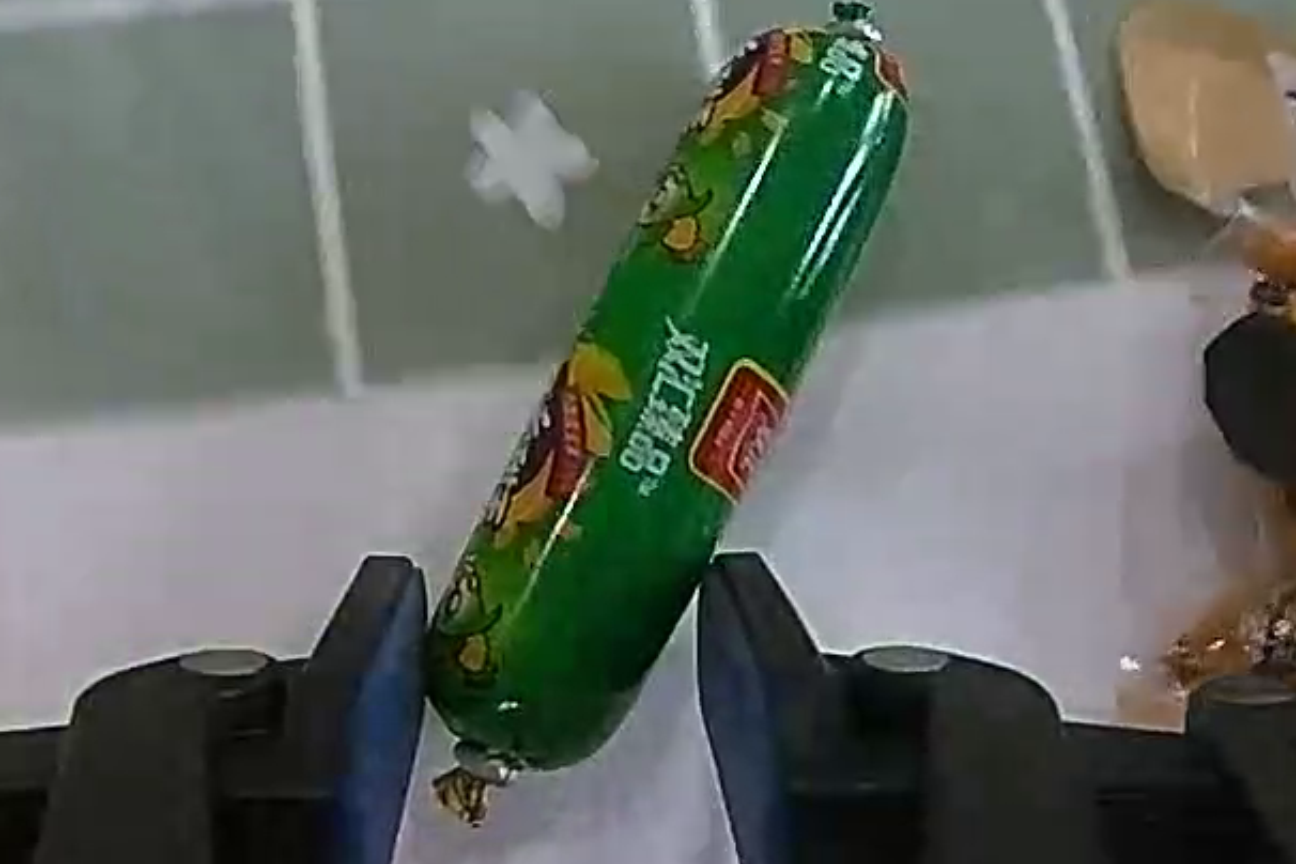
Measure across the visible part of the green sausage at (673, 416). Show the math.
True size ≈ 2.1 cm
Endpoints: (564, 360), (759, 461)
Size in the image = √((759 - 564)² + (461 - 360)²) = 220 px
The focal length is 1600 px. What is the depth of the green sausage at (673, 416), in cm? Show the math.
Distance = focal length · true size / size in the image = 1600 · 2.1 / 220 = 15.3 cm
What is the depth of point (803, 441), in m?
0.180
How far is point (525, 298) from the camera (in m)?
0.179
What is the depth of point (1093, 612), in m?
0.180
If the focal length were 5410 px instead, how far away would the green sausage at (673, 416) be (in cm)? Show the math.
Distance = focal length · true size / size in the image = 5410 · 2.1 / 220 = 51.6 cm
